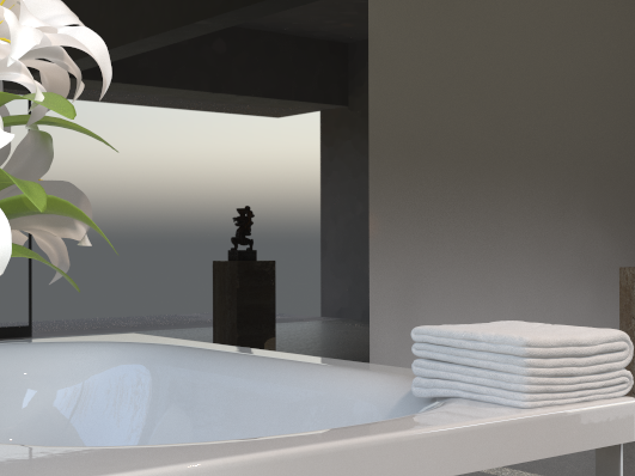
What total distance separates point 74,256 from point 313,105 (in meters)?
1.57

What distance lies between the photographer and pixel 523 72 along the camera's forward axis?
6.61 metres

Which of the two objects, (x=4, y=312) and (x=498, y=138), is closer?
(x=4, y=312)

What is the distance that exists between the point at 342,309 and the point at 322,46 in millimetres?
1399

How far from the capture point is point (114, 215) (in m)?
4.82

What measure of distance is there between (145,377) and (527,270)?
13.1 feet

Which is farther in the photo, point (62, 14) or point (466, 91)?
point (466, 91)

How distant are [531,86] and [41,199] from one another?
601cm

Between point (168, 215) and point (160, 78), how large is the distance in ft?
2.13

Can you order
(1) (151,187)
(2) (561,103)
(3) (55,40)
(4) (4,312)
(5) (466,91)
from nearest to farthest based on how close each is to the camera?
(3) (55,40), (4) (4,312), (1) (151,187), (5) (466,91), (2) (561,103)

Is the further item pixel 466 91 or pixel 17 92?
pixel 466 91

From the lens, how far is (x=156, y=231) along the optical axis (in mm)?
4958

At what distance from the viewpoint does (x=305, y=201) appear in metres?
5.52

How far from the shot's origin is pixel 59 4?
3.47 ft

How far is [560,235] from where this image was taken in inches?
269

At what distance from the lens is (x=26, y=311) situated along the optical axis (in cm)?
455

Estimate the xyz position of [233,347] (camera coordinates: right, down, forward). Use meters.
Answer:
(-0.24, 0.31, 3.04)

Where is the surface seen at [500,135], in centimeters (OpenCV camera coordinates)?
(111, -62, 647)

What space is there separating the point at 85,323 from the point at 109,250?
35 cm

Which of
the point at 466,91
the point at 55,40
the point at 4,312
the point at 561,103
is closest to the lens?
the point at 55,40

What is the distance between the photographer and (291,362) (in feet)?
8.75

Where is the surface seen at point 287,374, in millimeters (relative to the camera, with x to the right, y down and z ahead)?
(-74, 338, 2612)

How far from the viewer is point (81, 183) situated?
4.72 meters
